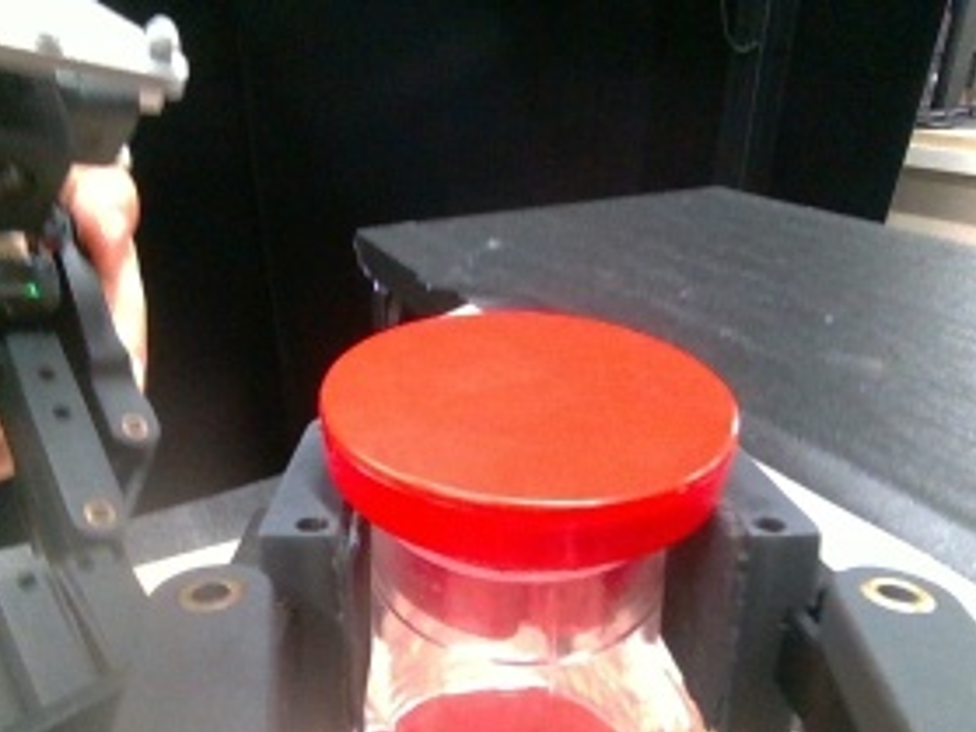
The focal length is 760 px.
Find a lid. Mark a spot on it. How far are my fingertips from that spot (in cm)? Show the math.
Where the fingertips would meet: pixel (499, 464), depth ≈ 11.2 cm
Lid: pixel (529, 429), depth ≈ 7.4 cm
Ahead = object depth - fingertip depth = 7.4 - 11.2 = -3.8 cm
Right of the fingertips ≈ 0.0 cm
Down from the fingertips ≈ -0.6 cm
Distance = √(ahead² + right² + down²) = √((-3.8)² + 0.0² + (-0.6)²) = 3.8 cm
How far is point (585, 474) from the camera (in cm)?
6.7
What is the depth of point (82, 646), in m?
0.119
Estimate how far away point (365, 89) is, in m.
1.172
